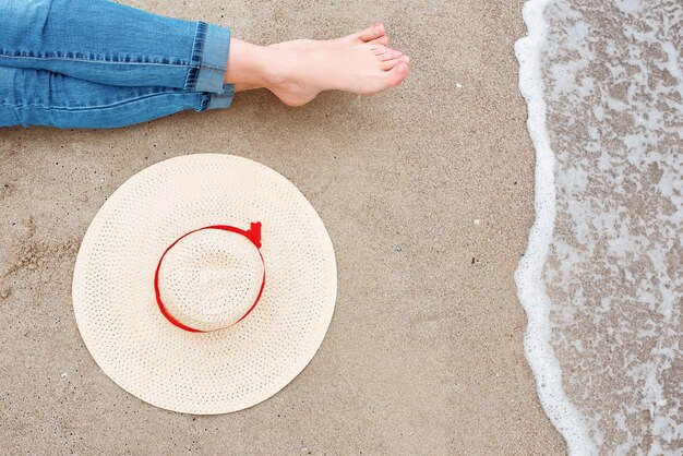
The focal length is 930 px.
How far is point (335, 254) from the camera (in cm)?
162.5
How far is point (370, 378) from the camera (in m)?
1.60
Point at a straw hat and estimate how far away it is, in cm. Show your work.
Location: (204, 285)
Endpoints: (93, 357), (315, 213)
Span in the image = √((315 - 93)² + (357 - 213)²) = 265 px
Real span ≈ 43.6 cm
Distance = focal length × real span / span in the image = 930 × 43.6 / 265 = 153.0 cm
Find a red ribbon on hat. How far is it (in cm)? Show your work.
Location: (247, 234)
Endpoints: (160, 310), (260, 230)
Span in the image = √((260 - 160)² + (310 - 230)²) = 128 px
Real span ≈ 20.8 cm
Distance = focal length × real span / span in the image = 930 × 20.8 / 128 = 151.1 cm
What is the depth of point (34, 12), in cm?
145.4
